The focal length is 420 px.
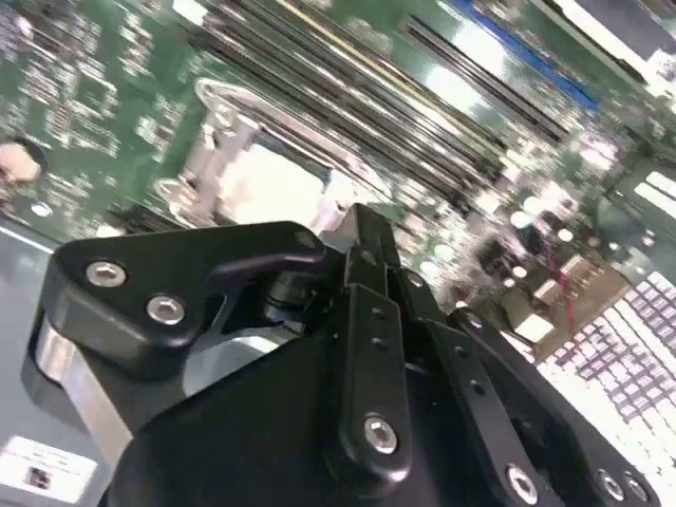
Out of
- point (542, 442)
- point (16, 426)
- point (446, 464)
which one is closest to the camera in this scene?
point (446, 464)

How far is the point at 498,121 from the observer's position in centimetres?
19.5

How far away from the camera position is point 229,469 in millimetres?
55

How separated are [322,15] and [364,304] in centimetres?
13.8

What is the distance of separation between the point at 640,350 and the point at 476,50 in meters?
0.184

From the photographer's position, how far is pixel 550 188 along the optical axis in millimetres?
212

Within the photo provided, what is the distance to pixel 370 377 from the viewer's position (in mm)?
73

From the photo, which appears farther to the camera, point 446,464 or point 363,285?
point 363,285

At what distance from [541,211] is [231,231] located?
17.9 cm

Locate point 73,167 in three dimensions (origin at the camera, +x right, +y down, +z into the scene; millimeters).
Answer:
(-135, -43, 213)

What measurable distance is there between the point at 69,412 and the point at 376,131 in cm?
16.4

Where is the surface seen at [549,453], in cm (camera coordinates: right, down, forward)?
(4.5, 4.3, 8.8)

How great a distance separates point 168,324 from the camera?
68 mm

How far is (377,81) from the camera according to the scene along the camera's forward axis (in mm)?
186

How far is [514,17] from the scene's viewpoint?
0.556 feet

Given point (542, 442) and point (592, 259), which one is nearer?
point (542, 442)

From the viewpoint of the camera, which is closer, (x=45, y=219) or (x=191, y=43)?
(x=191, y=43)

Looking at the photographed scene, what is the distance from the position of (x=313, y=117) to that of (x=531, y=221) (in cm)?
12.6

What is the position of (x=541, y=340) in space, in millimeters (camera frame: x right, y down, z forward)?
(112, 49, 226)

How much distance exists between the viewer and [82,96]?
7.66 inches

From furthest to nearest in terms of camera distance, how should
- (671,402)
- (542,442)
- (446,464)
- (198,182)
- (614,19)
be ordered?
(671,402) > (198,182) > (614,19) > (542,442) > (446,464)

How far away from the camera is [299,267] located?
10.5 cm
